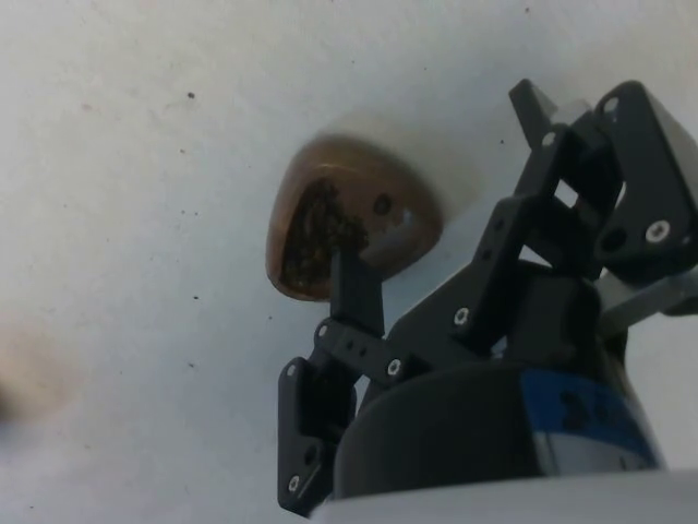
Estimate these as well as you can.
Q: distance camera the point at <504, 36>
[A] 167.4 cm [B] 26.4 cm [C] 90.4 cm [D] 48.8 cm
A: [B]
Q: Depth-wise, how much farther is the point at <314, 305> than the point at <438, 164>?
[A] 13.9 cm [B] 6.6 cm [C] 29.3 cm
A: [B]
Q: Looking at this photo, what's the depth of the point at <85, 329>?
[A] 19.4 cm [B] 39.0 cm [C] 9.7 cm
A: [B]
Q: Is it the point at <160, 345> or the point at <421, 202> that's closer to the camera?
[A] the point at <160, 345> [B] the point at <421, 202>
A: [B]
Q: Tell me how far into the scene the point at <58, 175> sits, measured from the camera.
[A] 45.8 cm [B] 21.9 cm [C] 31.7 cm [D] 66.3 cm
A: [C]
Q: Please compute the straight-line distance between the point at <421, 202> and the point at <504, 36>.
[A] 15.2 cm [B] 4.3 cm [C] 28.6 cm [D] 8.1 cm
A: [D]
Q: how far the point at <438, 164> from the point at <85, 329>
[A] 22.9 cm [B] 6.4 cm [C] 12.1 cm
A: [A]
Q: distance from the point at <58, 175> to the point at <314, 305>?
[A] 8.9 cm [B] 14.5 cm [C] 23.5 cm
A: [B]
